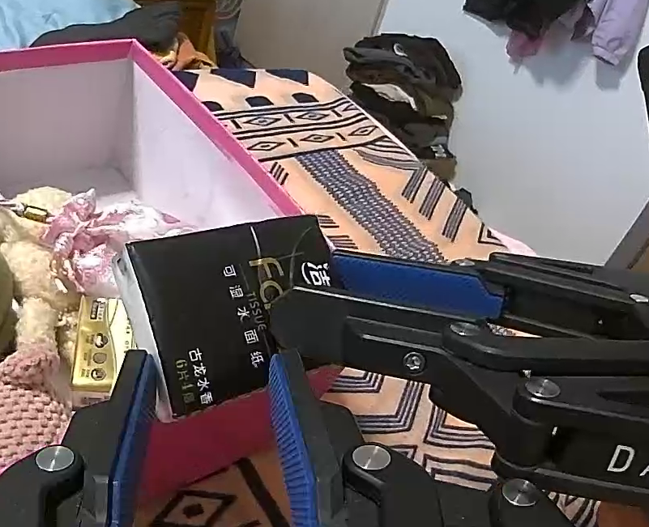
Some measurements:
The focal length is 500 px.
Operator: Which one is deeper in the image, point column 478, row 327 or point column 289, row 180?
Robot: Point column 289, row 180
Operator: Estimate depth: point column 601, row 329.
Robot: Roughly 14 centimeters
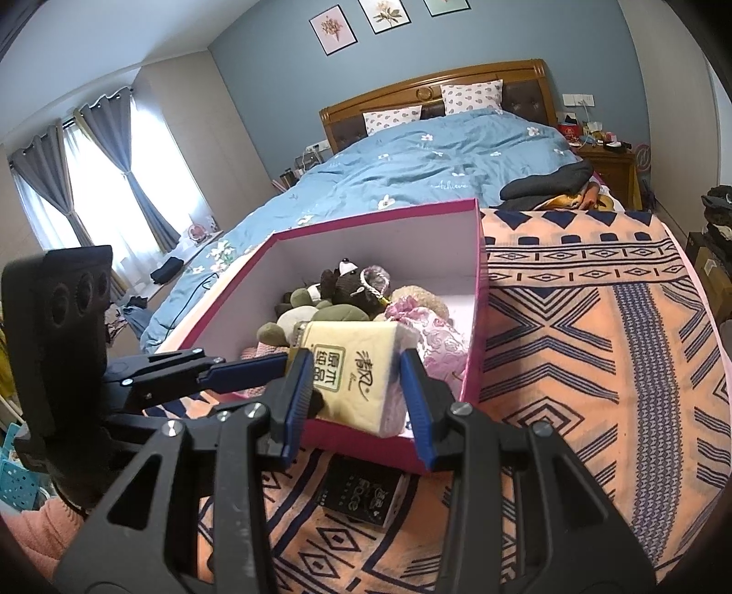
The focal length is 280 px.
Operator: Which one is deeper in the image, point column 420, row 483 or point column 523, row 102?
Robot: Point column 523, row 102
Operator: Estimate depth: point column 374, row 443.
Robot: Roughly 14 centimeters
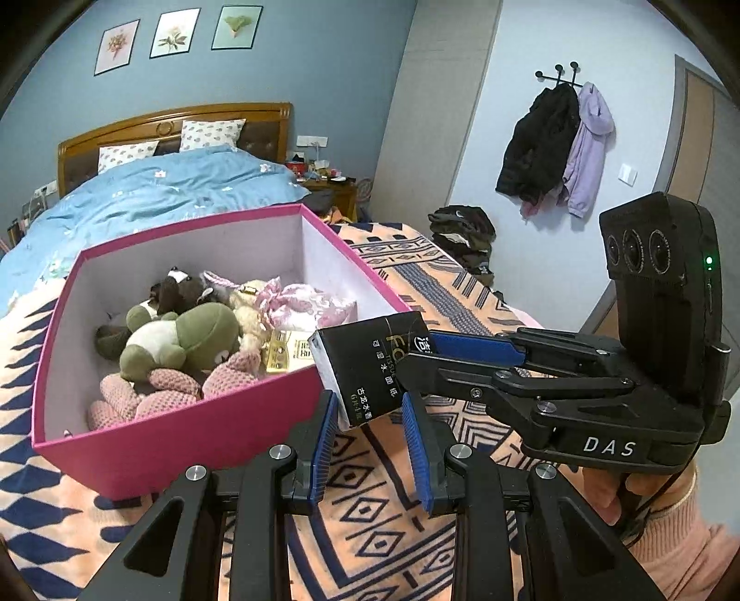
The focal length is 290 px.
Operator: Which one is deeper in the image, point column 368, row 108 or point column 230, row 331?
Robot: Point column 368, row 108
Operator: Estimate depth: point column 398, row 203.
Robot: Roughly 213 centimeters
